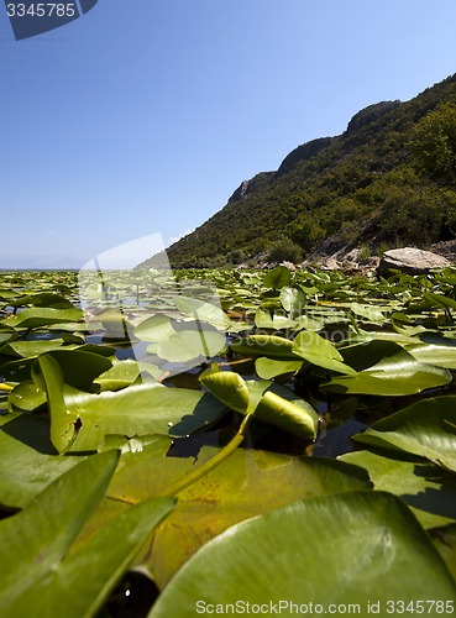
From this vantage point, how far off is the green lily pad at (392,377)?
~70.1cm

Which of the two, the lily pad leaf at (221,493) or the point at (16,375), is further from the camera?
The point at (16,375)

How far off is the submerged stem at (208,464) from whoever took this picture?
~45.2cm

Estimate the camera's range to the point at (1,506).
~41.7cm

How much distance separates the camera from the point at (226,518)?
~40.0cm

Range to the point at (425,474)?
~46.0cm

